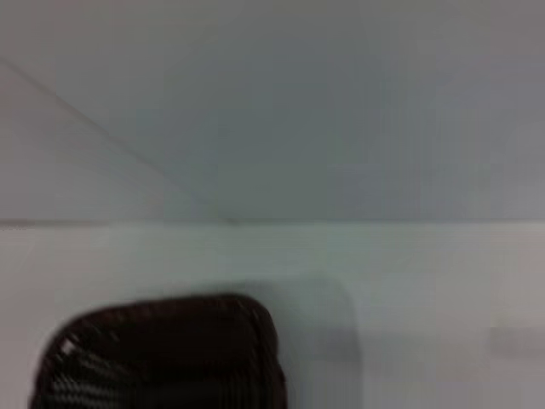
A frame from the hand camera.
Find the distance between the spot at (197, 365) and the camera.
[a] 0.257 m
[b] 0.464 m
[b] 0.464 m
